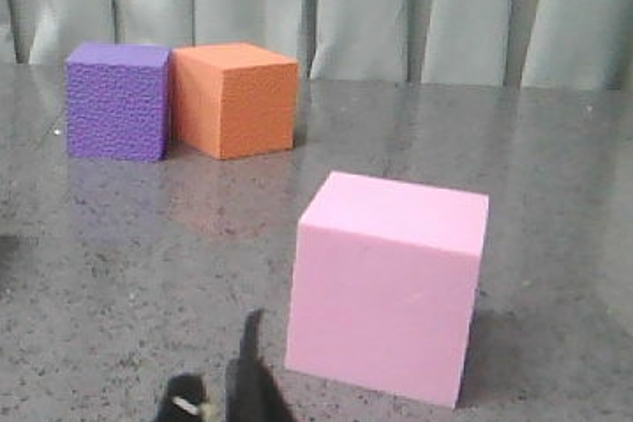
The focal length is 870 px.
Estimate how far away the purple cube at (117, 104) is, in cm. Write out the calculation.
Actual span: about 7.4 cm
Endpoints: (116, 157), (119, 44)
Span in the image = sqrt((119 - 116)^2 + (157 - 44)^2) = 113 px
Distance = focal length * actual span / span in the image = 870 * 7.4 / 113 = 57.0 cm
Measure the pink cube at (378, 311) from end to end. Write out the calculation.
Actual span: about 8.0 cm
Endpoints: (367, 386), (399, 182)
Span in the image = sqrt((399 - 367)^2 + (386 - 182)^2) = 206 px
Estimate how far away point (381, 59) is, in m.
0.77
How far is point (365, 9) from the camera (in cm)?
75.1
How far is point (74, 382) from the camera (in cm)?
31.1
